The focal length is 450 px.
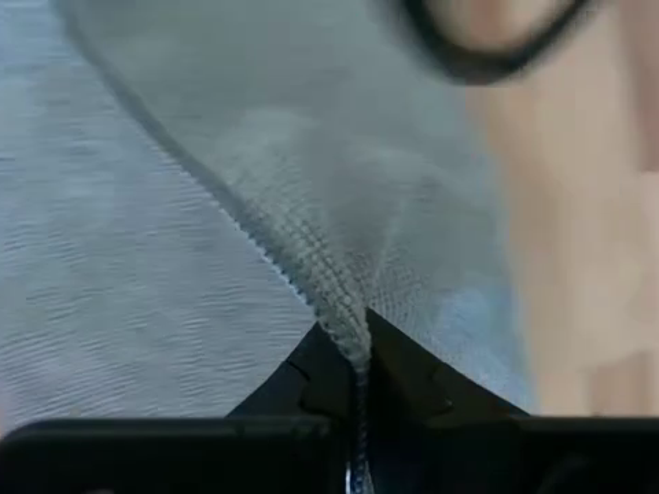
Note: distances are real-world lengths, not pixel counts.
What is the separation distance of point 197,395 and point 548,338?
0.13m

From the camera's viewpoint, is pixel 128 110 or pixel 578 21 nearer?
pixel 128 110

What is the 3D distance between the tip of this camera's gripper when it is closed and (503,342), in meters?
0.08

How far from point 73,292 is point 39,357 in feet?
0.08

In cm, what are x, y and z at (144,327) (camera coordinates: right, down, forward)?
(-6.2, 2.7, 14.7)

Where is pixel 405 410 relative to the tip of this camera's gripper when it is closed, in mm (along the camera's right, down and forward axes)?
(4, 3, -46)

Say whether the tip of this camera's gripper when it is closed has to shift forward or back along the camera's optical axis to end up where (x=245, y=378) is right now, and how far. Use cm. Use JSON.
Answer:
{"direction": "forward", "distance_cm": 4.3}

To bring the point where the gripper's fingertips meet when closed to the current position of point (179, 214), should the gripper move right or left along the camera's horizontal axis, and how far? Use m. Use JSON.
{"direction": "left", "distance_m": 0.056}

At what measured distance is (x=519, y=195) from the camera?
0.16 meters

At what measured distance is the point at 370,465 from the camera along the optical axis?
8.4 cm

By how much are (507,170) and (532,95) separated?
0.093 feet

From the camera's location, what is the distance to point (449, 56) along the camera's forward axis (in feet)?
0.51

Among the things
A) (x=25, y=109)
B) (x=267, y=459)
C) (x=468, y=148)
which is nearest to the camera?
(x=267, y=459)

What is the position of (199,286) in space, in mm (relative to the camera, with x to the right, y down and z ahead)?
(-44, 13, 148)

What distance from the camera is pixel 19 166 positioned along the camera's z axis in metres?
0.13

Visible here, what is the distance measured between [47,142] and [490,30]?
15.2cm

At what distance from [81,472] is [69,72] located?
0.445ft

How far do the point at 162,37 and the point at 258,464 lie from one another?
13.9 centimetres

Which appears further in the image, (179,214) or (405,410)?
(179,214)

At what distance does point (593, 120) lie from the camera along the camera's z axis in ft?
0.55

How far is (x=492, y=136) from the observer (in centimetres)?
16.1

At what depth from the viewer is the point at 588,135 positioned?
16.6 cm

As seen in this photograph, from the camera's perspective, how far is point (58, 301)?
0.14 m

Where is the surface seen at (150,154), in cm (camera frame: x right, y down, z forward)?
(-5.7, -2.9, 13.9)

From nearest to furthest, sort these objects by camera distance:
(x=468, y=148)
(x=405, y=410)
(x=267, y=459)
(x=267, y=459) < (x=405, y=410) < (x=468, y=148)

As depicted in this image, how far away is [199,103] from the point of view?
140 mm
